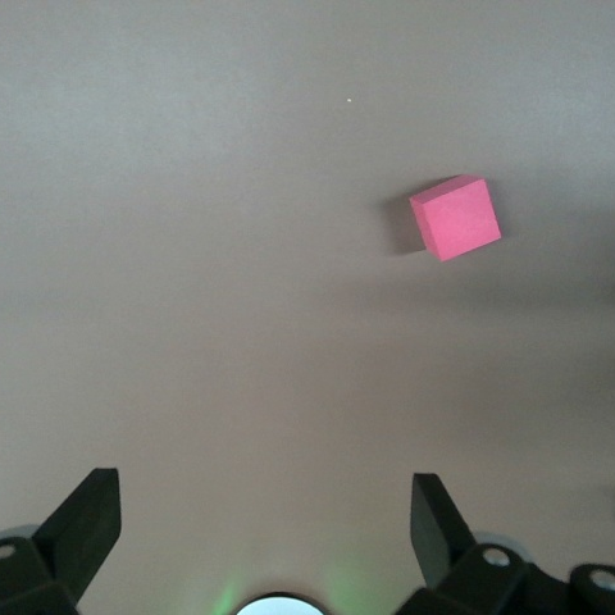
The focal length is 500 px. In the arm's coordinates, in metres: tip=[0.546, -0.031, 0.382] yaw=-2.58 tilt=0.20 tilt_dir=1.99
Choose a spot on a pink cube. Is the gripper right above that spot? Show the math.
Pink cube: at (455, 218)
Going straight down, the gripper lands at: (297, 269)
Error right in the picture: about 0.148 m
Error up in the picture: about 0.059 m
Picture right, in the arm's axes = (cos(yaw), sin(yaw)) = (cos(-2.58), sin(-2.58)) = (-0.846, -0.533)
Picture up, in the arm's axes = (-sin(yaw), cos(yaw)) = (0.533, -0.846)
Move = error right * picture right + error up * picture up = 0.148 * (-0.846, -0.533) + 0.059 * (0.533, -0.846) = (-0.094, -0.129) m
Goal = tip + move = (0.546, -0.031) + (-0.094, -0.129) = (0.452, -0.160) m
Distance to move = sqrt((-0.094)^2 + (-0.129)^2) = 0.160 m
Lined up (within 0.02 m)? 0.160 >= 0.02, so no
